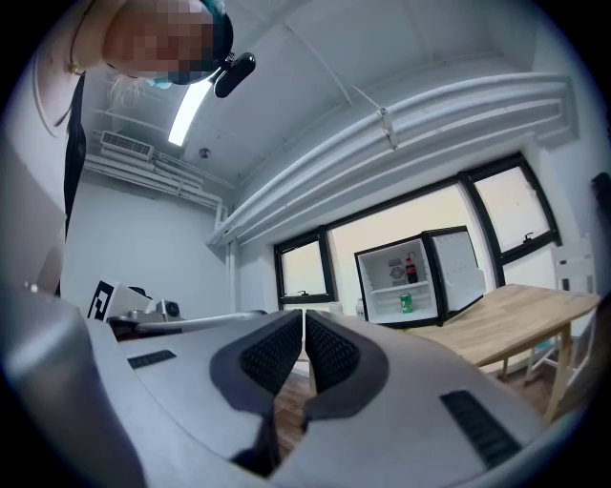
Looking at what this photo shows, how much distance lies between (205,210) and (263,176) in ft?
4.394

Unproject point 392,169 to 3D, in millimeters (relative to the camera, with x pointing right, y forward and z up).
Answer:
(801, 1140, 665)

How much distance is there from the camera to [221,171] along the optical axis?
7.828 ft

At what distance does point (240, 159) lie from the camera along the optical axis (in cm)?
223.7

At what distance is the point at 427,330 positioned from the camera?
0.500 metres

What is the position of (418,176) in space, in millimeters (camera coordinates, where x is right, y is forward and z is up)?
(974, 1005, 557)

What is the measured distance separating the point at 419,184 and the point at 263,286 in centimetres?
223.2

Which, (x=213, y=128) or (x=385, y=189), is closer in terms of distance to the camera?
(x=385, y=189)

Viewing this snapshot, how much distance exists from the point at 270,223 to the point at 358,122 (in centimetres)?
164.3

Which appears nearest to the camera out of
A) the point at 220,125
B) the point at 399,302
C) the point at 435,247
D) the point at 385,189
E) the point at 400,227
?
the point at 435,247

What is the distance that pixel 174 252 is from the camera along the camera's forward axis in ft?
5.811

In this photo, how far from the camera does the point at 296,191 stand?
141.4 centimetres

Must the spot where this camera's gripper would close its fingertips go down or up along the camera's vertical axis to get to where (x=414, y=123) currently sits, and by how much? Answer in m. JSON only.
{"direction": "up", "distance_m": 0.927}

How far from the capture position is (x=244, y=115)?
5.051 feet

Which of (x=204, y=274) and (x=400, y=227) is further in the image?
(x=204, y=274)

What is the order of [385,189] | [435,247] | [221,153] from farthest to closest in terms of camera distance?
[221,153] → [385,189] → [435,247]

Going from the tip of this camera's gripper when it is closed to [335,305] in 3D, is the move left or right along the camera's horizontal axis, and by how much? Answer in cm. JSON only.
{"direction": "right", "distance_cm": 19.8}

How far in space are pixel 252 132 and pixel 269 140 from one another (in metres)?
0.304

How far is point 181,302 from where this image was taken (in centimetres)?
163.3

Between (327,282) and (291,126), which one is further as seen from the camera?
(291,126)

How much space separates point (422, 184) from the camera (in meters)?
1.124

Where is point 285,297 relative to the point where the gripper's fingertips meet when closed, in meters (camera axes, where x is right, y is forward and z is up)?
(-0.294, 1.897, -0.783)

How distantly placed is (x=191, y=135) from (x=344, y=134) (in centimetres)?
235.3

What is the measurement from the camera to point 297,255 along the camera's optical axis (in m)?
2.077

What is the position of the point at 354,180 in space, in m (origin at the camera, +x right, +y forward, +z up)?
(0.489, 1.364, 0.613)

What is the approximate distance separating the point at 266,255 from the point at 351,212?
54.38 inches

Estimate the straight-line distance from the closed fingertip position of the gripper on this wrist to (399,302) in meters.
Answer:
0.998
